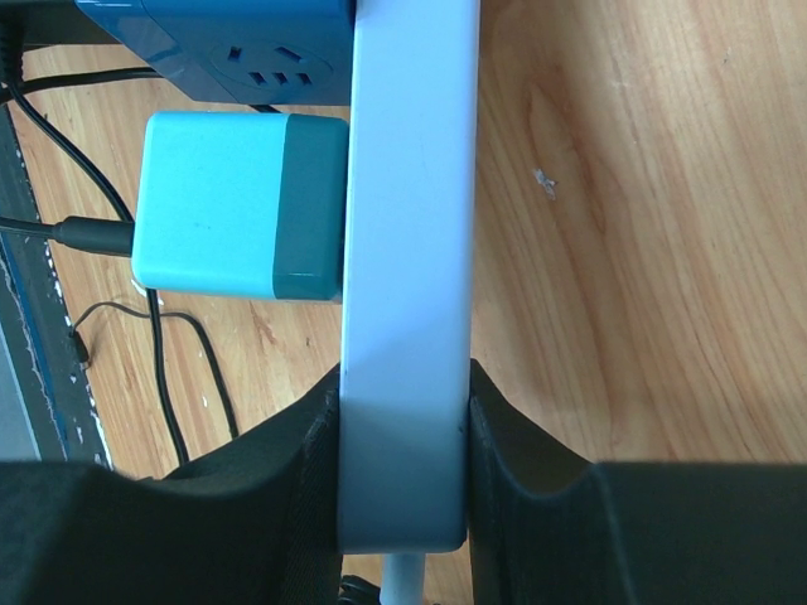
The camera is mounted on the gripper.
Question: For my lab report, what is the width of the teal adapter at (238, 236)? Reply in plain English.
Answer: Maybe 4.4 centimetres.

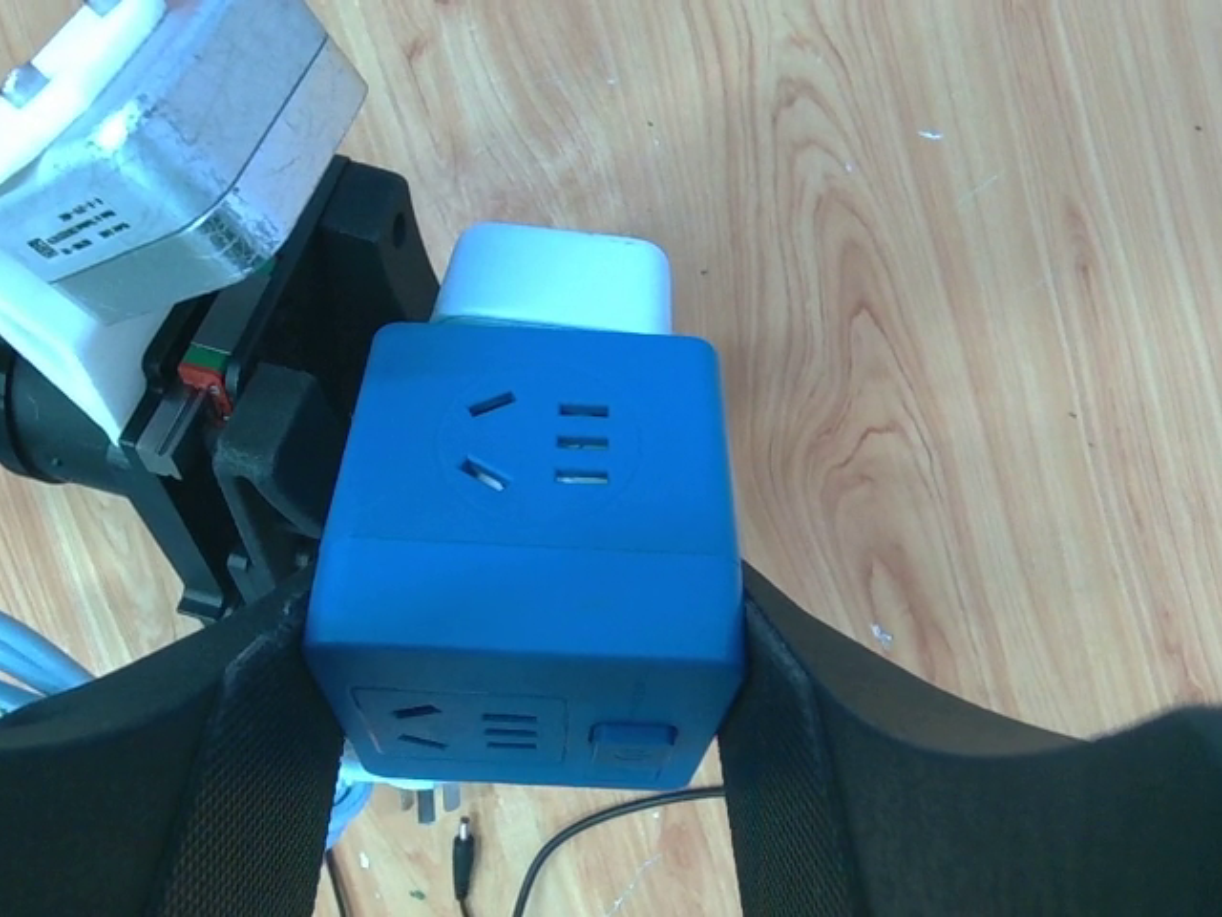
Question: For my lab report, what is the width of the blue cube socket at (527, 635)? Reply in plain English.
Answer: Maybe 5.7 centimetres.

